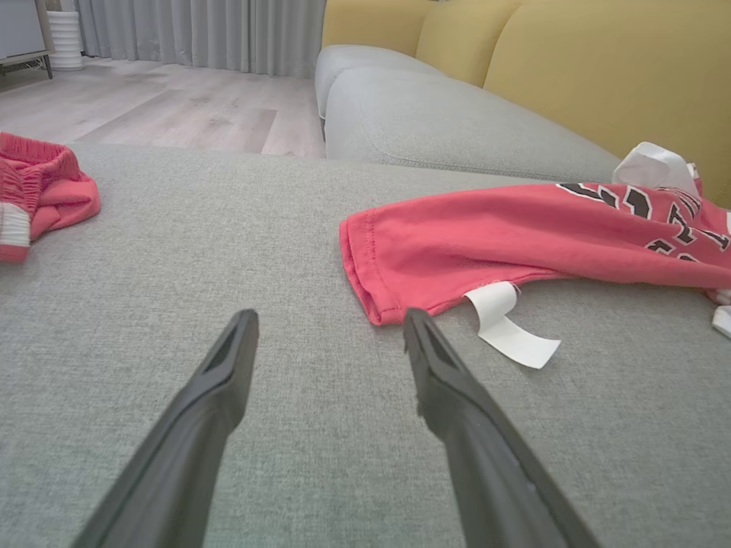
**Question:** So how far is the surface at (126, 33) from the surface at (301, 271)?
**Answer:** They're about 3980 mm apart.

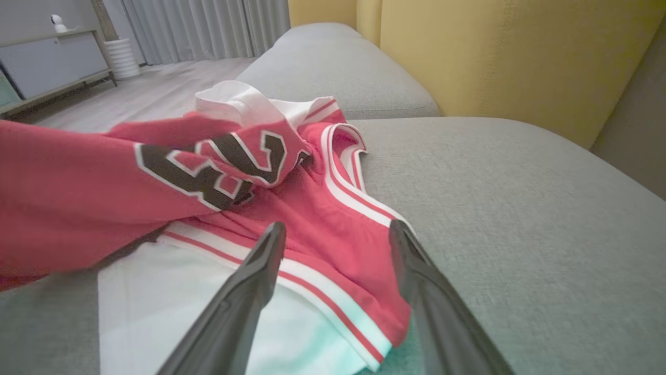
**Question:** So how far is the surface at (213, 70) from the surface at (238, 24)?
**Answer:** They're about 839 mm apart.

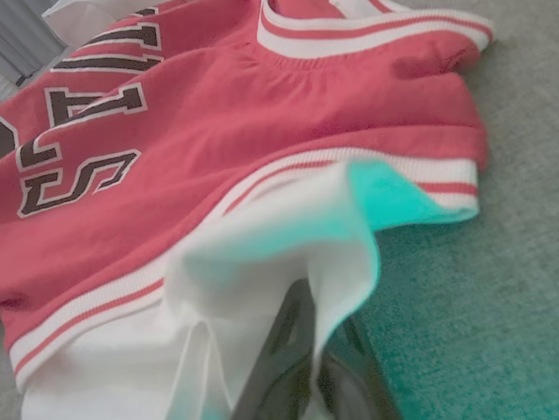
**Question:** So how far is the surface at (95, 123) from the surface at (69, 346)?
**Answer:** They're about 113 mm apart.

